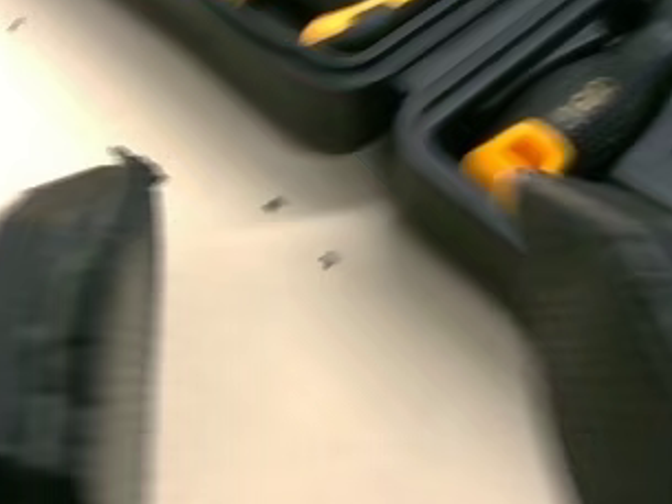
depth of the spot at pixel (188, 51):
24.6 cm.
the spot at pixel (355, 408) distance from viewpoint:
18.5 cm.
direct distance the spot at pixel (648, 278)–the spot at pixel (188, 51):
19.7 cm.
the spot at pixel (644, 78) to the spot at pixel (560, 29) straight line:
2.3 cm.
the spot at pixel (322, 278) depth from viewpoint:
20.7 cm.
measured distance the spot at pixel (624, 223) to the spot at pixel (355, 408):
11.4 cm.
distance from camera to the spot at pixel (560, 29):
21.1 cm.
